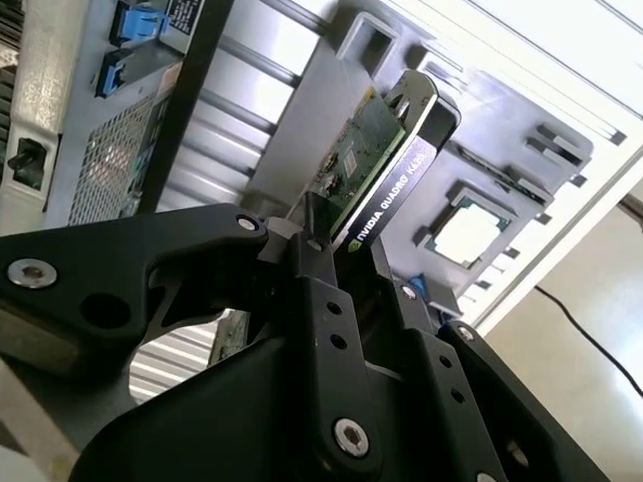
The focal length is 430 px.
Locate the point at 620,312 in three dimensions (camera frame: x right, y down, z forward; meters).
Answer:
(1.077, 0.258, 1.530)

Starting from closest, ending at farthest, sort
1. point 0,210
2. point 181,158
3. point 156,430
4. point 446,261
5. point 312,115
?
point 156,430 → point 0,210 → point 312,115 → point 181,158 → point 446,261

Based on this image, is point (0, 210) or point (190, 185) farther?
point (190, 185)

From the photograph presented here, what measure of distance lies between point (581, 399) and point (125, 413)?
83.39 inches

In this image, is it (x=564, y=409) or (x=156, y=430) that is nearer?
(x=156, y=430)

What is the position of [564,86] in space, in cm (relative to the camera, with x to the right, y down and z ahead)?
(17.3, -11.1, 30.4)

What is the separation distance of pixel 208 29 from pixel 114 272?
243 millimetres

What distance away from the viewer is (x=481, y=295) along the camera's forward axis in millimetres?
402

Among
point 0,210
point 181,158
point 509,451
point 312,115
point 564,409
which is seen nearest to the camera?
point 509,451

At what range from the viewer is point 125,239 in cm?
8.2

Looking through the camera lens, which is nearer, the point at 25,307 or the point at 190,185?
the point at 25,307

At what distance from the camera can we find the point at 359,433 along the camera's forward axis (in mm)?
63

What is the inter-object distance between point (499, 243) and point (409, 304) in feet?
0.915

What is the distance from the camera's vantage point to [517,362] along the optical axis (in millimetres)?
1631

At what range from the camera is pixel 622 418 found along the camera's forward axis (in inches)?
71.84

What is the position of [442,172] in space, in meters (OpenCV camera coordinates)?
(0.094, -0.053, 0.331)

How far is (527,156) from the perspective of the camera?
32.3cm

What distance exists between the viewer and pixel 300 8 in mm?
279

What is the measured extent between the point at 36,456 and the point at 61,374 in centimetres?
1.2

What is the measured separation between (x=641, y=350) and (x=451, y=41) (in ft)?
6.036

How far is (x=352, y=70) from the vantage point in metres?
0.295

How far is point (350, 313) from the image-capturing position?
0.304ft

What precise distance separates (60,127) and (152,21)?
5.4cm
